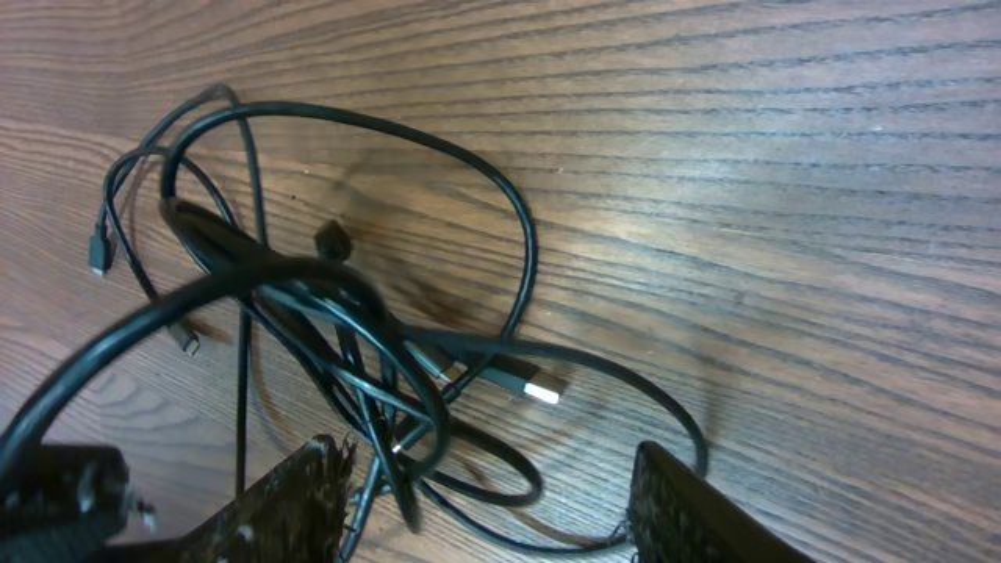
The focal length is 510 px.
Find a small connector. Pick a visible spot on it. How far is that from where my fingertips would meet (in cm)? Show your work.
Where the fingertips would meet: pixel (495, 465), depth ≈ 9.5 cm
Small connector: pixel (102, 251), depth ≈ 33.6 cm
Forward = object depth - fingertip depth = 33.6 - 9.5 = 24.1 cm
Right of the fingertips ≈ -26.3 cm
Down from the fingertips ≈ -5.3 cm
Straight-line distance = √(forward² + right² + down²) = √(24.1² + (-26.3)² + (-5.3)²) = 36.1 cm
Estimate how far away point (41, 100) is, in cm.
37.0
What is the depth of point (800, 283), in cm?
16.2
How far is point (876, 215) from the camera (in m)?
0.151
